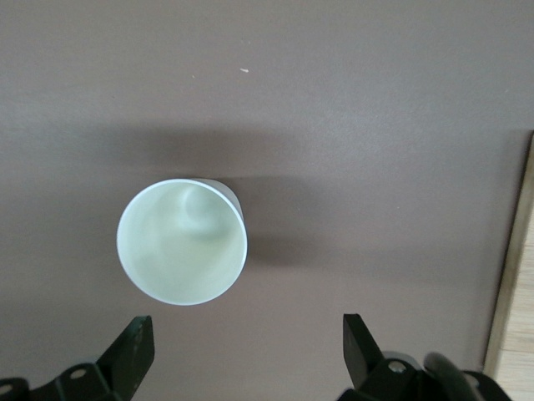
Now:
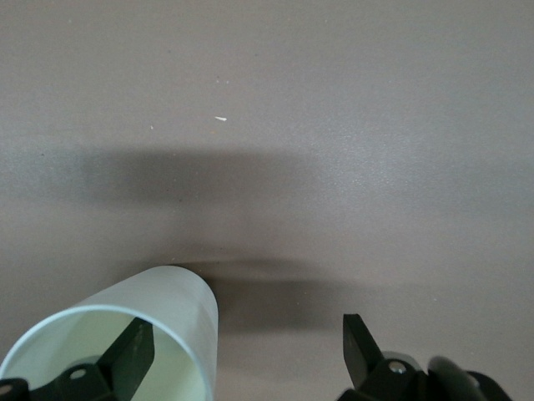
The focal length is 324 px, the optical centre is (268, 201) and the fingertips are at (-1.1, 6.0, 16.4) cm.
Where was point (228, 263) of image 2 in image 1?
[248, 178]
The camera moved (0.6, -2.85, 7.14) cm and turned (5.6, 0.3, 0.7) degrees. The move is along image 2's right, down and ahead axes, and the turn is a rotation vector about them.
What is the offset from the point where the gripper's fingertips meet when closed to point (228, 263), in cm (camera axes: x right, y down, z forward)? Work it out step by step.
Same point in image 1: (248, 178)
Lens distortion: small
Corrected for the turn = (248, 178) rotated by (-5.6, -0.3, -0.7) degrees = (246, 210)
Shift in y = 210 - 263 = -53 px
Pixels from centre = 210 - 201 = 9 px
Depth = (focal length · move down - pixels from centre · move ahead) / shift = (324 · (-2.85) - 9 · 7.14) / (-53) = (-923.4 - 64.26) / (-53) = -987.66 / (-53) = 18.6 cm
Right of the camera = (x - centre x) · depth / focal length = (228 - 268) · 18.6 / 324 = -2.3 cm
Down from the camera = (y - centre y) · depth / focal length = (263 - 201) · 18.6 / 324 = 3.6 cm
From the fingertips = (right, down, depth) - fingertips = (-2.3, 3.6, 18.6) - (-1.1, 6.0, 16.4) = (-1.2, -2.4, 2.2) cm
Between the fingers? no
